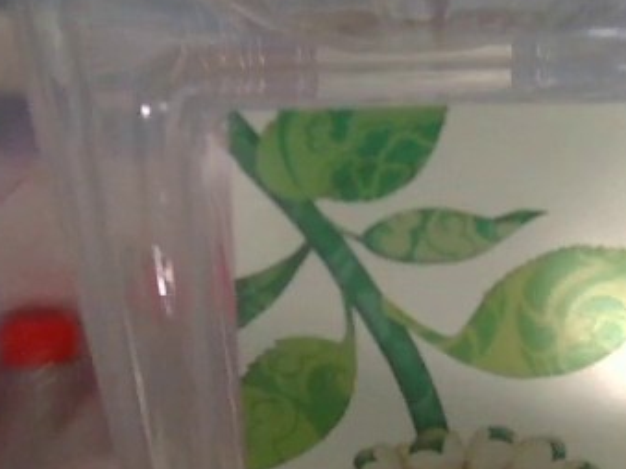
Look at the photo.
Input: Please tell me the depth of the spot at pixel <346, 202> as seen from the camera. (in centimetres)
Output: about 6.2 cm
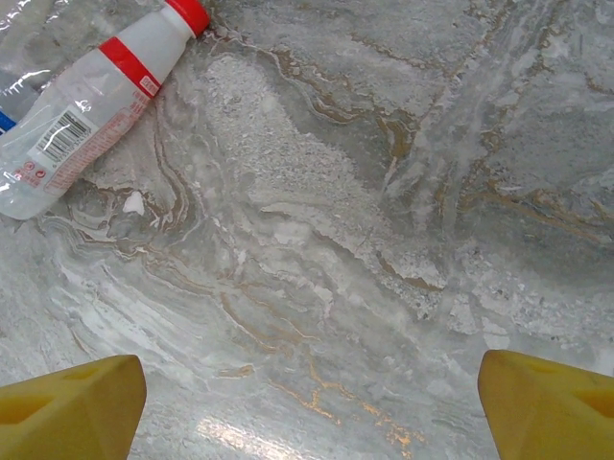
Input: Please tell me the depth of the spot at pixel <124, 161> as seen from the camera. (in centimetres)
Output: about 29.4 cm
